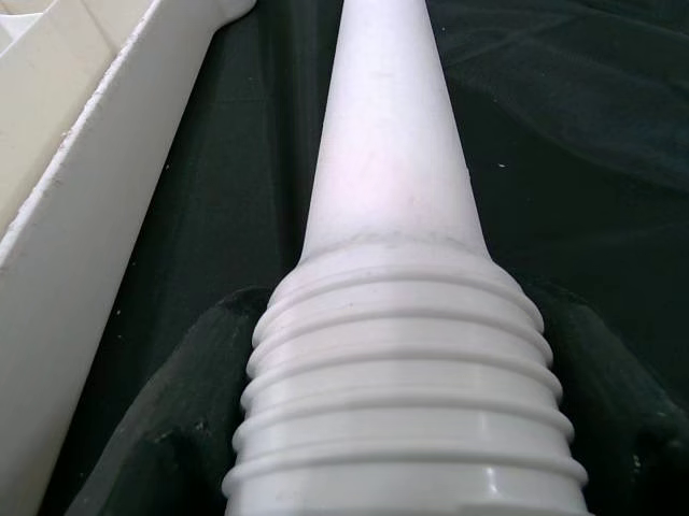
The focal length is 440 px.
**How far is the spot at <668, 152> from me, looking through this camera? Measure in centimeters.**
15.4 cm from the camera.

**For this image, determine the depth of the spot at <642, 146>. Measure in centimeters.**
Roughly 15.7 cm from the viewpoint.

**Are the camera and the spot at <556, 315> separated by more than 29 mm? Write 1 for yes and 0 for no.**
1

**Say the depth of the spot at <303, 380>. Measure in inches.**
Approximately 2.2 in.

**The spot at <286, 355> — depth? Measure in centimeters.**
Somewhere near 6.0 cm.

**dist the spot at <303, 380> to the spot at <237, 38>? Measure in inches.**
roughly 9.0 in

